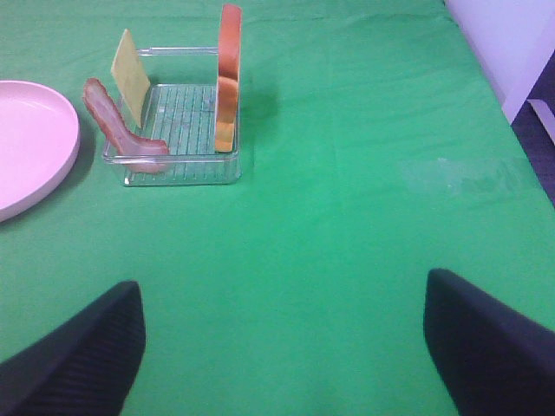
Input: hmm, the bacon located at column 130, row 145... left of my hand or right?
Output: Left.
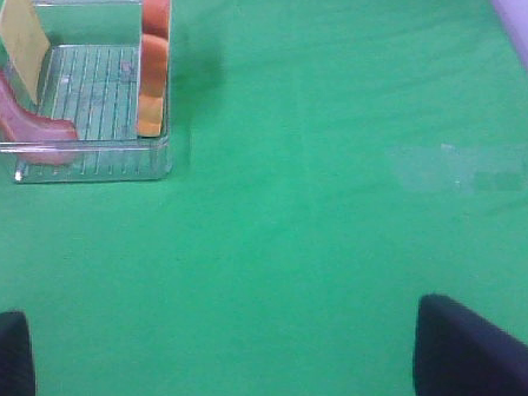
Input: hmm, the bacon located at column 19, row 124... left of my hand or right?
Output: Left.
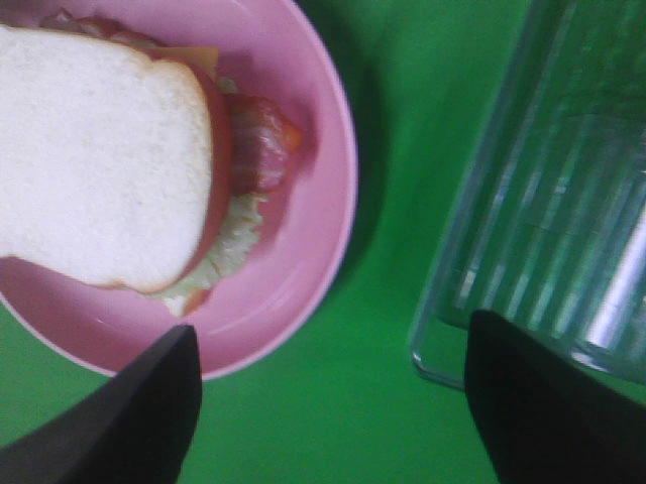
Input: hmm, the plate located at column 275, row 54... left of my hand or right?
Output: Left.
